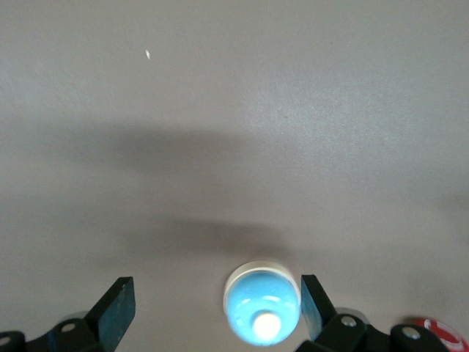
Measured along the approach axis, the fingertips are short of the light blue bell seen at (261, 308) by 4.3 cm.
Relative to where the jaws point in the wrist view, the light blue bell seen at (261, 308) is 4.4 cm down.
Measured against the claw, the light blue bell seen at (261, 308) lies right.
